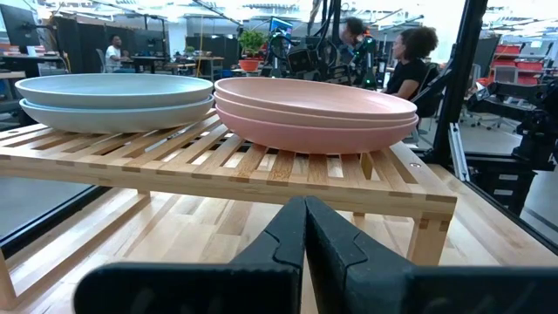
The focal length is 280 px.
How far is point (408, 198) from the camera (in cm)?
19.1
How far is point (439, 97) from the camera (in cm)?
72.0
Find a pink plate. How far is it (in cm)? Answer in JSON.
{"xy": [289, 138], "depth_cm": 21.9}
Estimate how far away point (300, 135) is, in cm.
21.6
